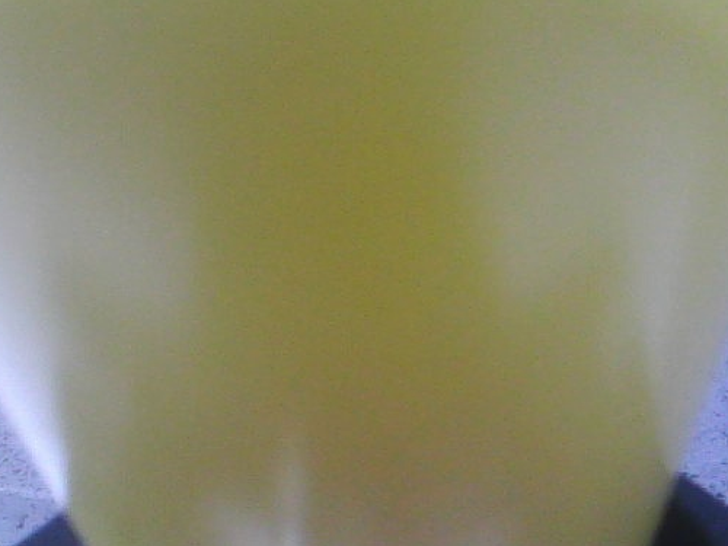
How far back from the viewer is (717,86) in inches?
4.07

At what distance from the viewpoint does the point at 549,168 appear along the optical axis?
84 mm

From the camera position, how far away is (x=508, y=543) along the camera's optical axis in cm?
6.0

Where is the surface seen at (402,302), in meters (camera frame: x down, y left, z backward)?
(0.002, -0.003, -0.050)

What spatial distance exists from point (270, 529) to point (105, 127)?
30 mm

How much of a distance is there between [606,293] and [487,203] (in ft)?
0.098

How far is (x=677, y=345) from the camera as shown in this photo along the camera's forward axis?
13.7 cm

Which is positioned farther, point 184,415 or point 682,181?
point 682,181

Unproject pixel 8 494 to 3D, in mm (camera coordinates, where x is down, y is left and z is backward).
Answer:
(91, 146, -296)

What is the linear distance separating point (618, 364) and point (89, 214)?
0.240 feet

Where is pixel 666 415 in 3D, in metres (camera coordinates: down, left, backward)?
(0.026, -0.055, -0.129)

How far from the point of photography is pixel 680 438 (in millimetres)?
150

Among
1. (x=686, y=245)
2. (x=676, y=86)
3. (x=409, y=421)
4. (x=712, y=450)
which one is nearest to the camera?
(x=409, y=421)

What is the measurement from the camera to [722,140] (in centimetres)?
11.3

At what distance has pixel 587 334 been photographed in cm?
6.0

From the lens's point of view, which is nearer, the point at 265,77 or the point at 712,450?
the point at 265,77

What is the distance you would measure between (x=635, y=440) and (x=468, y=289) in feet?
0.185

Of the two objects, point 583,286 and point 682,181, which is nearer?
point 583,286

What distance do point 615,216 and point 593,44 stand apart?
0.106 feet

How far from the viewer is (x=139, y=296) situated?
0.164 ft

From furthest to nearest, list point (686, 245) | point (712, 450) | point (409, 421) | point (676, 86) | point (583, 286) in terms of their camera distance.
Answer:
point (712, 450) → point (686, 245) → point (676, 86) → point (583, 286) → point (409, 421)

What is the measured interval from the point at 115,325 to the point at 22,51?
0.88 inches

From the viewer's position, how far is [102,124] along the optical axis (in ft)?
0.167
